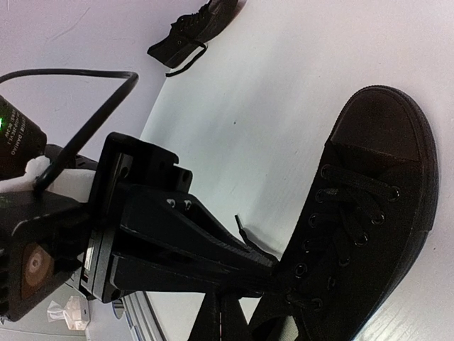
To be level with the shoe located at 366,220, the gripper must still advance 4 cm.
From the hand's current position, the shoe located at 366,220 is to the right.
